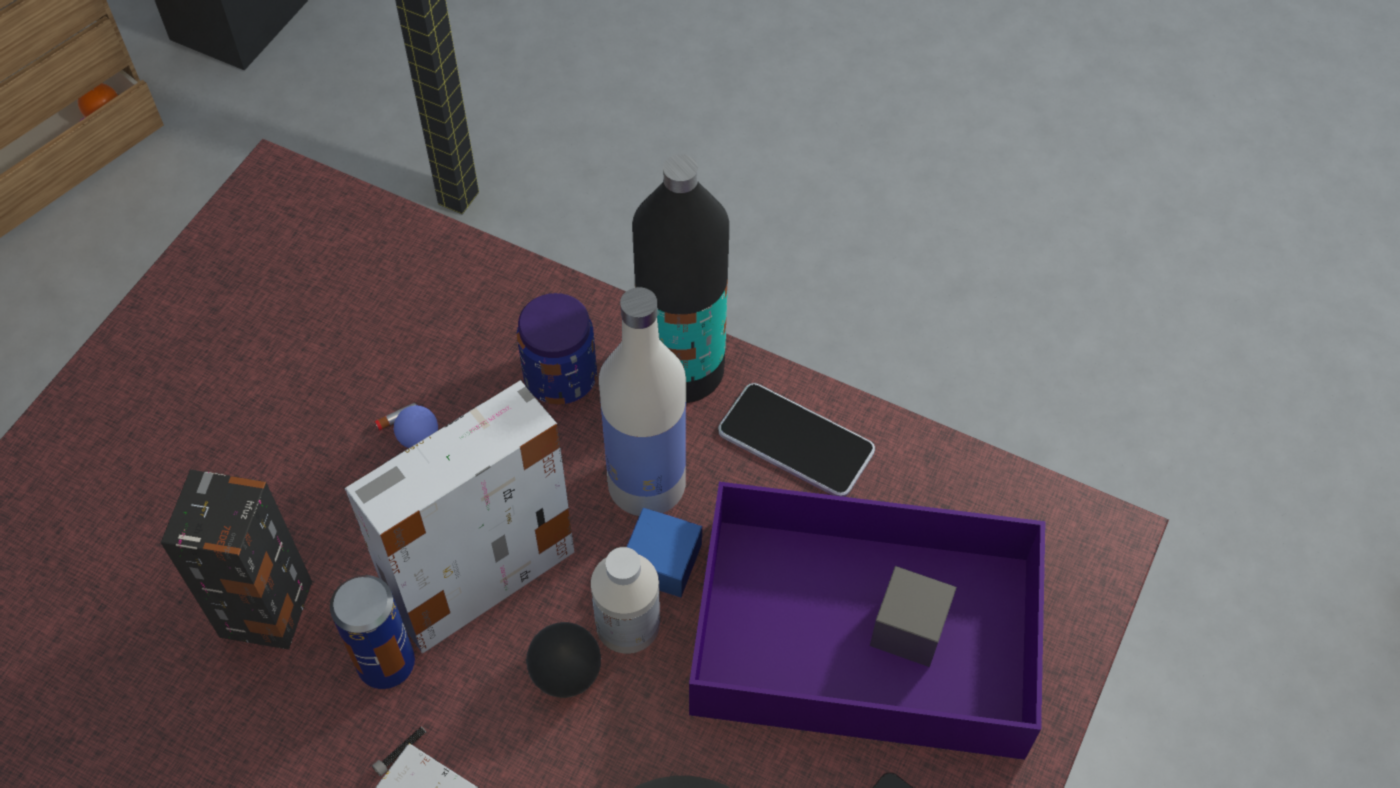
A string stretched from the phone @ <796, 440> to the ball @ <563, 659> would measure 1.1ft.
The depth of the ball @ <563, 659> is 4.5ft.
The range from the camera to the jar @ <557, 348> is 4.9ft.
The estimated depth of pixel <1021, 414> from the camera is 8.8ft.
